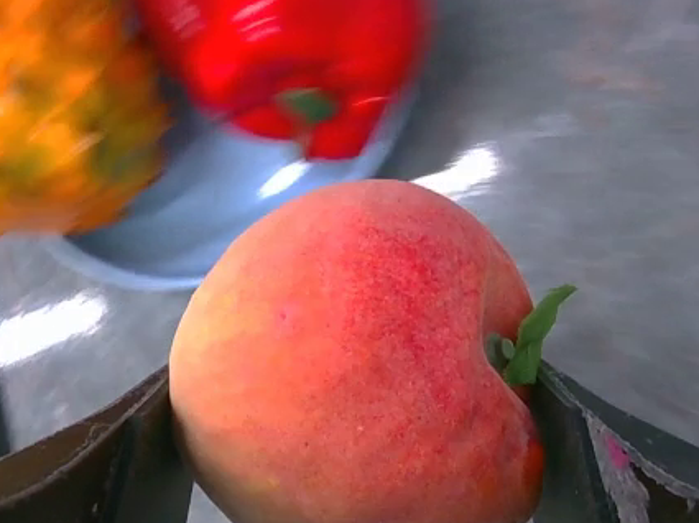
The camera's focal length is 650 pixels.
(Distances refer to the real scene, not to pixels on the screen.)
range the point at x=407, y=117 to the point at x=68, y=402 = 8.0 inches
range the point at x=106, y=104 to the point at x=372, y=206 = 5.6 inches
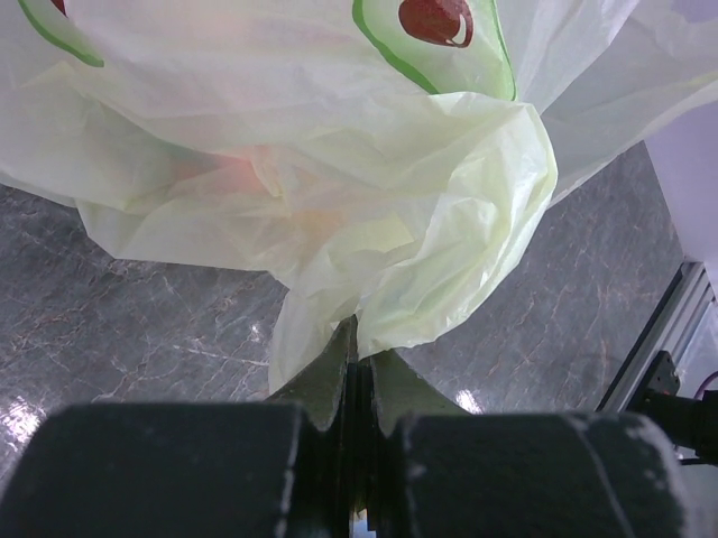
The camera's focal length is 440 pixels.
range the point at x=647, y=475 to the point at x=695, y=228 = 33.5 inches
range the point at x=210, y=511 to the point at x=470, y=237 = 3.6 inches
